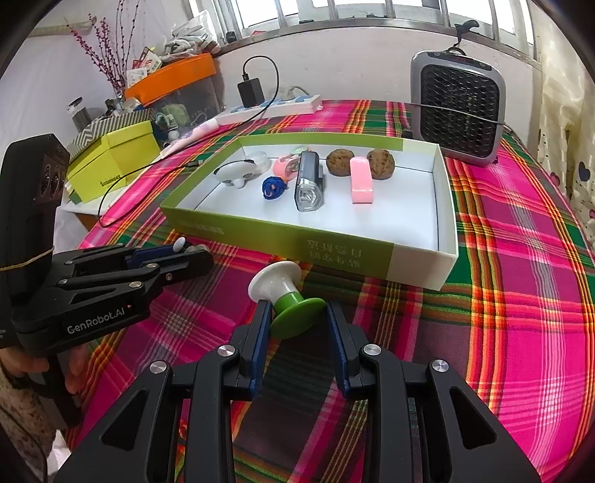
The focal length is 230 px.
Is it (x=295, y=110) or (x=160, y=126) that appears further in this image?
(x=160, y=126)

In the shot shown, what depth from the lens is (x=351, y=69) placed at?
16.81 inches

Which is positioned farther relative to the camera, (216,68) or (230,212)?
(216,68)

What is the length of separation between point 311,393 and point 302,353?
2.4cm

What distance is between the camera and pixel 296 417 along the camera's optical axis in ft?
0.312

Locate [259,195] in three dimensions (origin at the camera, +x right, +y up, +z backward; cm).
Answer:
(-3.7, 5.4, -22.5)

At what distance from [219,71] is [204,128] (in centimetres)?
29.9

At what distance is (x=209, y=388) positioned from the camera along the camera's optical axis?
0.186ft

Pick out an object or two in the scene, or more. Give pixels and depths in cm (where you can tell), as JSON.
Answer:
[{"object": "black bike-style lamp", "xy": [308, 182], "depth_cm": 17.6}, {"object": "pink oblong case", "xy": [361, 180], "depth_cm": 17.6}, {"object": "white power strip", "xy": [275, 106], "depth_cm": 40.5}, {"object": "black band", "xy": [249, 161]}, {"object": "black charger", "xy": [251, 93], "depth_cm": 41.4}, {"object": "small grey fan heater", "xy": [459, 111], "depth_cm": 16.2}]

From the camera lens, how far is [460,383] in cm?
5.1

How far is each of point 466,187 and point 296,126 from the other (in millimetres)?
286

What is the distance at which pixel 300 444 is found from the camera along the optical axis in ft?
0.277

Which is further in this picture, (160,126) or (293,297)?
(160,126)

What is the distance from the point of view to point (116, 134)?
319 mm

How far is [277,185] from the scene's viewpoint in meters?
0.206

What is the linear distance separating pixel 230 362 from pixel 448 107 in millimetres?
286

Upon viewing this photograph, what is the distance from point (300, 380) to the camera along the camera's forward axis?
0.357ft

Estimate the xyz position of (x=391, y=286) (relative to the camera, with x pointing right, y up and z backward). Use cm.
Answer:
(6.0, -2.3, -13.3)
